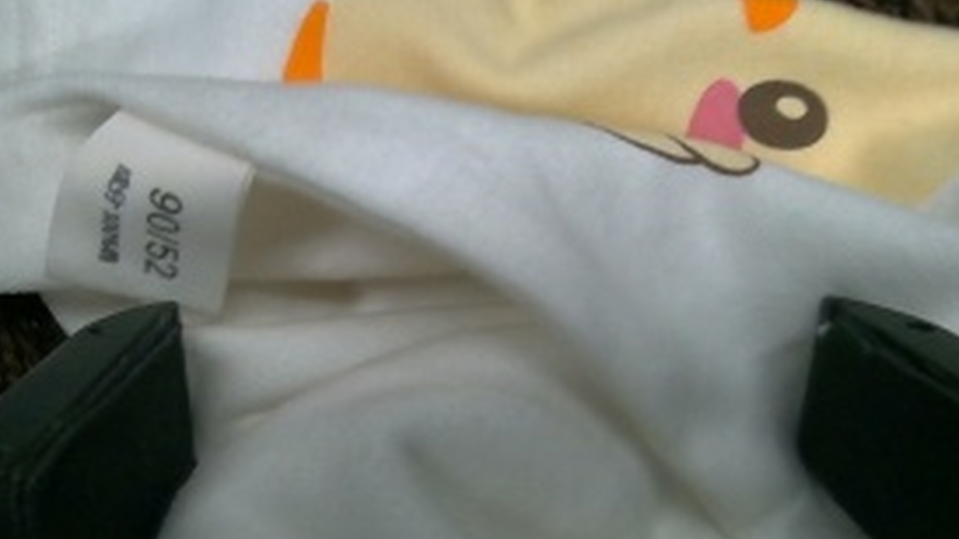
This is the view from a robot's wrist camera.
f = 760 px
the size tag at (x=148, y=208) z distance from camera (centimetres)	9
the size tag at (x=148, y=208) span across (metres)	0.02
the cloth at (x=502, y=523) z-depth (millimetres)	87
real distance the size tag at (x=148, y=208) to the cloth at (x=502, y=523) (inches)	2
